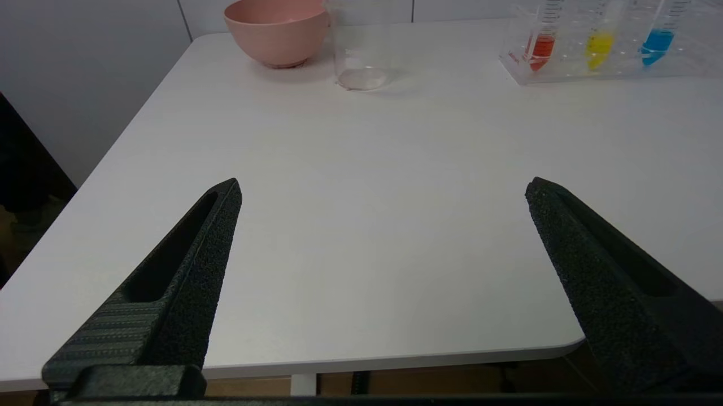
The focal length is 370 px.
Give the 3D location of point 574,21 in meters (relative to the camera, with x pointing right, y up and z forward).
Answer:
(0.255, 0.211, 0.426)

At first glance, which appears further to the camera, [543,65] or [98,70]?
[98,70]

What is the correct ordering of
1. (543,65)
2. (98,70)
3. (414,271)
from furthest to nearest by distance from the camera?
(98,70)
(543,65)
(414,271)

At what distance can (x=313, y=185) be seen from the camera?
0.353 metres

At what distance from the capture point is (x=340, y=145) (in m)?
0.397

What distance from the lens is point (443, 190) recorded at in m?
0.340

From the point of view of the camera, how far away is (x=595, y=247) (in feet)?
0.286

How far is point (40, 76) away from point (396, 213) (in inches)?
31.57

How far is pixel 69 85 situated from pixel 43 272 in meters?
0.609

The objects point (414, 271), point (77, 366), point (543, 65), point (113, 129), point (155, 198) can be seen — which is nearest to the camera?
point (77, 366)

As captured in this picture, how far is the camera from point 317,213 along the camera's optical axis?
326mm

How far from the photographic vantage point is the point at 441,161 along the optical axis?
370 millimetres

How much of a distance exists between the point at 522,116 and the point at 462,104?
0.230 ft

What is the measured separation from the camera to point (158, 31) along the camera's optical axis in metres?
0.651

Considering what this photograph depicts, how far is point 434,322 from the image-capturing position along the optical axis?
24.9cm

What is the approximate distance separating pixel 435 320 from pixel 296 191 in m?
0.174

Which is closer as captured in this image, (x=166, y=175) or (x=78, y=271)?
(x=78, y=271)

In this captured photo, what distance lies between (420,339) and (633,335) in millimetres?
181

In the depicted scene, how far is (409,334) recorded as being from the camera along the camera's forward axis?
243mm

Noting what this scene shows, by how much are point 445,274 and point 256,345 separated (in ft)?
0.474

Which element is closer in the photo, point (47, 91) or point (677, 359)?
point (677, 359)

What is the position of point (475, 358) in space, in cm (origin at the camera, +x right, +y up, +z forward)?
(7.6, -10.3, 23.6)

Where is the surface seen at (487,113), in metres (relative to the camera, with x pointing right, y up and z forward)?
(0.153, 0.103, 0.428)
